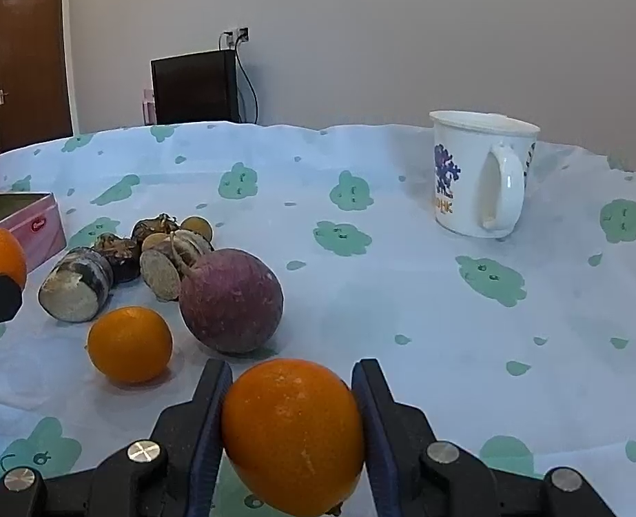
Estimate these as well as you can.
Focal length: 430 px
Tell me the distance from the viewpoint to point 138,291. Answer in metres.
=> Depth: 0.257 metres.
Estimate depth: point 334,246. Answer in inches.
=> Close to 12.3 inches.
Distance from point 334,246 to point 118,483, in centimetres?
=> I get 26.0 centimetres.
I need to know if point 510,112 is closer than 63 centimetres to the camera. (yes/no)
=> no
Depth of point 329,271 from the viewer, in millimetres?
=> Around 277 millimetres.
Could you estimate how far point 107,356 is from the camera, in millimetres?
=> Maybe 166 millimetres.
